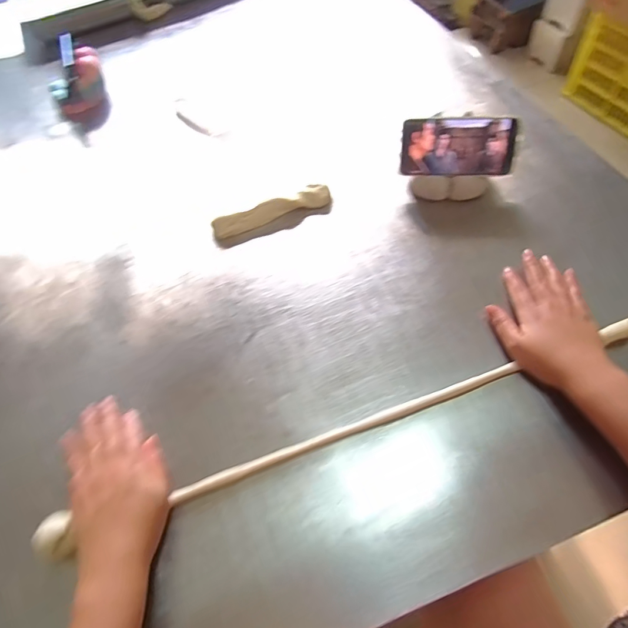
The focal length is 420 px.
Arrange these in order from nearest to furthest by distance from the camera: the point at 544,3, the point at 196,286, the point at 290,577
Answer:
the point at 290,577
the point at 196,286
the point at 544,3

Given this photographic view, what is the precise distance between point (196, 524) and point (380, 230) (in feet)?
1.342

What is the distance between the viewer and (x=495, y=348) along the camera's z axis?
468 mm

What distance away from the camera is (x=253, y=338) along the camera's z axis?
49.9 cm

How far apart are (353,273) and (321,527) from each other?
292 mm

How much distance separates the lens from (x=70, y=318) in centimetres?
52.6

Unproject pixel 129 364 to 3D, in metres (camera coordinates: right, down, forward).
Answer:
(-0.209, 0.058, 0.480)

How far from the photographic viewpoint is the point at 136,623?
330 mm

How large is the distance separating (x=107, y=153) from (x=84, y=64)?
0.219 m

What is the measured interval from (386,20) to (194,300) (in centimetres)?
82.6

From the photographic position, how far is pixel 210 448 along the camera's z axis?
0.433 metres

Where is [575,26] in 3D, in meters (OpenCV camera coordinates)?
(1.090, -1.196, 1.761)

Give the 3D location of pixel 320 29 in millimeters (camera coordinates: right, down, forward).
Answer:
(14, -655, 975)

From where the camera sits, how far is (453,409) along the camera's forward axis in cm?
43.6

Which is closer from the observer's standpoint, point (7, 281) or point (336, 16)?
point (7, 281)

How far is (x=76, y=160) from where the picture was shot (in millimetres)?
709

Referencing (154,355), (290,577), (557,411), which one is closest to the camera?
(290,577)

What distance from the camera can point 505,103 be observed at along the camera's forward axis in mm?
721

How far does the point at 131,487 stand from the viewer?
37.6 cm

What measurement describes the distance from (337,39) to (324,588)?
1.026 metres

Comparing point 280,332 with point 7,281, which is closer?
point 280,332

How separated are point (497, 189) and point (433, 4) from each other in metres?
2.219

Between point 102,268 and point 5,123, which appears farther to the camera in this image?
point 5,123
